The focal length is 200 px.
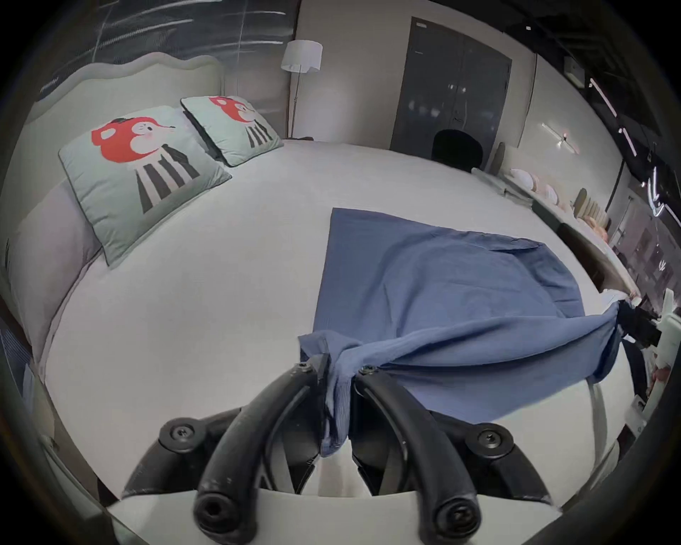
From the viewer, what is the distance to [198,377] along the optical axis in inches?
5.98

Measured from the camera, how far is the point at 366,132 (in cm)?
216.4

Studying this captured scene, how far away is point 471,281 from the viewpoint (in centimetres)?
27.9

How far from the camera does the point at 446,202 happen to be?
0.519 meters

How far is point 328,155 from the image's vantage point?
75.7cm

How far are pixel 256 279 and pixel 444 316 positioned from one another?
245 millimetres

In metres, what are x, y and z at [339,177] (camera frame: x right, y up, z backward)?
(-0.006, 0.276, -0.547)

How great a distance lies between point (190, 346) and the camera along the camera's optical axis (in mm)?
172

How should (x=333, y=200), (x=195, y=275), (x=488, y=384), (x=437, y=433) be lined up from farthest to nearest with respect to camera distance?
(x=333, y=200)
(x=195, y=275)
(x=488, y=384)
(x=437, y=433)

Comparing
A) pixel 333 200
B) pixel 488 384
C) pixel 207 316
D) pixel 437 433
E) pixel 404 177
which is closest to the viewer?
pixel 437 433

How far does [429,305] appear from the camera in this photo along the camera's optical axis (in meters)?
0.240

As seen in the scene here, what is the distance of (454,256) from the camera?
0.319m

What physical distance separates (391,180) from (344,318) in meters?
0.519

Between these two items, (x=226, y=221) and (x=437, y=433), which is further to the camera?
(x=226, y=221)

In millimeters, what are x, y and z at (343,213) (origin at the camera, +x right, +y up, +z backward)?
(4, 115, -382)

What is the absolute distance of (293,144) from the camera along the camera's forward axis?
2.981 feet

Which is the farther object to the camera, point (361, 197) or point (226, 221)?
point (361, 197)

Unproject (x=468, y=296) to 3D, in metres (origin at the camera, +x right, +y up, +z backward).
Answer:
(0.185, -0.035, -0.256)

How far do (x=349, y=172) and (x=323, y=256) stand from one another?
0.431 meters

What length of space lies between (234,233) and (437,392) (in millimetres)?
366

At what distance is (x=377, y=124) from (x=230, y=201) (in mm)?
2495

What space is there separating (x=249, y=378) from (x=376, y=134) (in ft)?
9.168

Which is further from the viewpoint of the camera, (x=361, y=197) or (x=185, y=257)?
(x=361, y=197)
